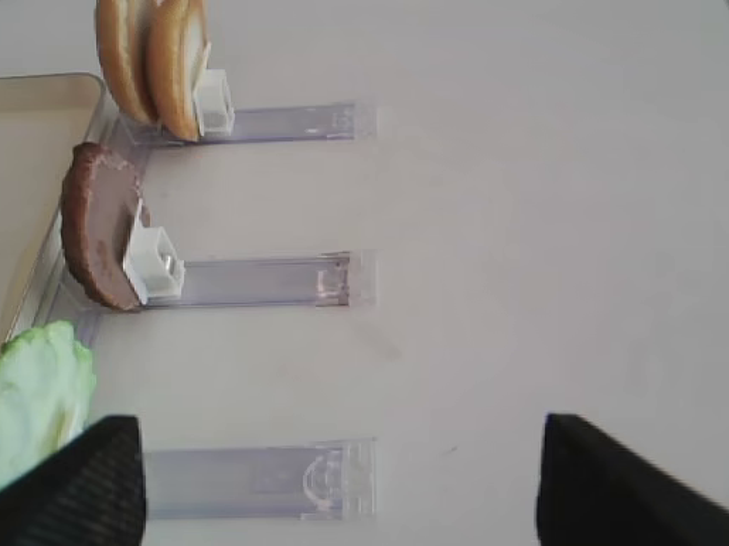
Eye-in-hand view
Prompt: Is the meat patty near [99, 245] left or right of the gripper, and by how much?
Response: 12.1cm to the left

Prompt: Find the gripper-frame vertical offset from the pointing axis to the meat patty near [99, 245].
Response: 2.8cm down

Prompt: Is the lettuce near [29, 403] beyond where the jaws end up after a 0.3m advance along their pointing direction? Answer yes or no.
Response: no

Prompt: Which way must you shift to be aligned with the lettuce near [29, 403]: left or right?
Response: left

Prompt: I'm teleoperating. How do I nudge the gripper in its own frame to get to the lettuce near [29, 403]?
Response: 12.5cm to the left / 6.8cm down / 14.5cm forward

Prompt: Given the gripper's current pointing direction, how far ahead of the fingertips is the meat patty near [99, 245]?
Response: 23.7cm

